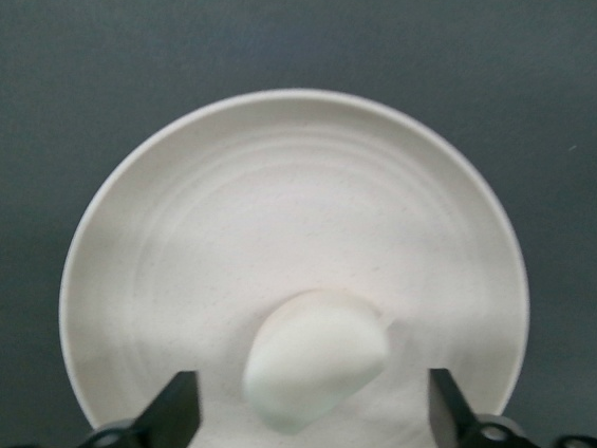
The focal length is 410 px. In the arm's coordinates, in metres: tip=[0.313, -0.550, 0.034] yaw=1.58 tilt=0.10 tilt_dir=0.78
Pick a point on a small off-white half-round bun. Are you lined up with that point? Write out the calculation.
Small off-white half-round bun: pixel (314, 357)
Spot straight below the gripper: (315, 370)
Error right in the picture ≈ 0.000 m
Error up in the picture ≈ 0.006 m
Picture right, in the arm's axes = (cos(yaw), sin(yaw)) = (cos(1.58), sin(1.58)) = (-0.009, 1.000)
Picture up, in the arm's axes = (-sin(yaw), cos(yaw)) = (-1.000, -0.009)
Move = error right * picture right + error up * picture up = 0.000 * (-0.009, 1.000) + 0.006 * (-1.000, -0.009) = (-0.006, 0.000) m
New position = tip + move = (0.313, -0.550) + (-0.006, 0.000) = (0.307, -0.550) m
Distance to move = sqrt((-0.006)^2 + 0.000^2) = 0.006 m
Lined up (within 0.02 m)? 0.006 < 0.02, so yes
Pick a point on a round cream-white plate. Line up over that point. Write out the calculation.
Round cream-white plate: pixel (189, 249)
Spot straight below the gripper: (315, 370)
Error right in the picture ≈ -0.056 m
Error up in the picture ≈ 0.057 m
Picture right, in the arm's axes = (cos(yaw), sin(yaw)) = (cos(1.58), sin(1.58)) = (-0.009, 1.000)
Picture up, in the arm's axes = (-sin(yaw), cos(yaw)) = (-1.000, -0.009)
Move = error right * picture right + error up * picture up = -0.056 * (-0.009, 1.000) + 0.057 * (-1.000, -0.009) = (-0.056, -0.057) m
New position = tip + move = (0.313, -0.550) + (-0.056, -0.057) = (0.257, -0.607) m
Distance to move = sqrt((-0.056)^2 + (-0.057)^2) = 0.080 m
Lined up before the move (within 0.02 m)? 0.080 >= 0.02, so no
